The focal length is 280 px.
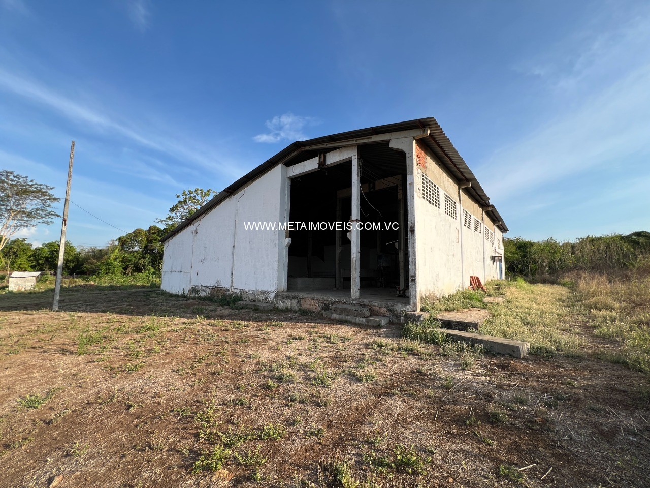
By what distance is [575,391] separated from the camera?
9.38ft

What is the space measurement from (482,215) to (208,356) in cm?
1479

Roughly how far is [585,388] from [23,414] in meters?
5.69

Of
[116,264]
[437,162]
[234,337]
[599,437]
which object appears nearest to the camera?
[599,437]

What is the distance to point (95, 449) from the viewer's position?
2.11 meters

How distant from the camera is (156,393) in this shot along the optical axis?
9.90ft

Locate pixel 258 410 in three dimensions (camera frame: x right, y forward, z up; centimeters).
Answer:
(-63, 261, -158)

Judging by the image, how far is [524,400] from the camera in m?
2.67

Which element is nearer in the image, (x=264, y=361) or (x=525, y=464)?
(x=525, y=464)

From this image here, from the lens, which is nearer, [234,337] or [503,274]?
[234,337]

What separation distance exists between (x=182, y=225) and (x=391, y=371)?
13.9 m

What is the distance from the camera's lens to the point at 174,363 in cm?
396

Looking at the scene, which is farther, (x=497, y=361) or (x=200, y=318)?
(x=200, y=318)

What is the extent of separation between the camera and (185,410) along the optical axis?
2604mm

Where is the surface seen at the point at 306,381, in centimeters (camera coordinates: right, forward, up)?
(-21, 327, -163)

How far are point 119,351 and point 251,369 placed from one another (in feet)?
8.55

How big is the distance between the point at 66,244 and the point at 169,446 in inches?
1455

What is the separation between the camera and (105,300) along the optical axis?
40.5 feet

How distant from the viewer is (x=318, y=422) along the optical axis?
2.41 metres

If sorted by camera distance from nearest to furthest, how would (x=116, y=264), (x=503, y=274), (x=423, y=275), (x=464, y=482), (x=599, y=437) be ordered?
1. (x=464, y=482)
2. (x=599, y=437)
3. (x=423, y=275)
4. (x=503, y=274)
5. (x=116, y=264)

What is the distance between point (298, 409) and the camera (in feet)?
8.64

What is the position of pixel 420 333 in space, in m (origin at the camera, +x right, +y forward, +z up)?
(1.72, 4.93, -1.60)

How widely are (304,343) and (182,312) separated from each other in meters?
5.55
